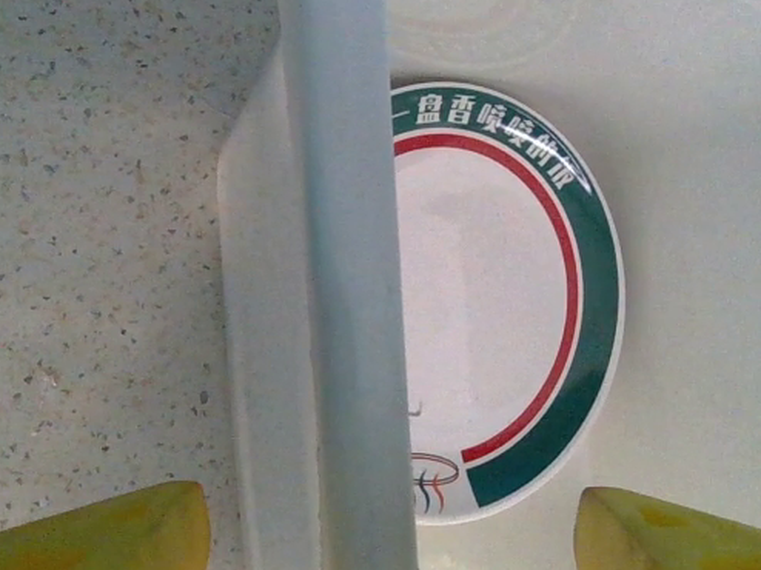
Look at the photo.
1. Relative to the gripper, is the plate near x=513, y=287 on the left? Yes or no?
no
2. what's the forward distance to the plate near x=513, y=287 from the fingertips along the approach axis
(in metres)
About 0.170 metres, forward only.
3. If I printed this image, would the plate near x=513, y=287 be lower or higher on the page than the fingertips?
The plate near x=513, y=287 is higher in the image.
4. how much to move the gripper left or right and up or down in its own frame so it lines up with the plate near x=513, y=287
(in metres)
Go 0.053 metres to the right and 0.042 metres down.
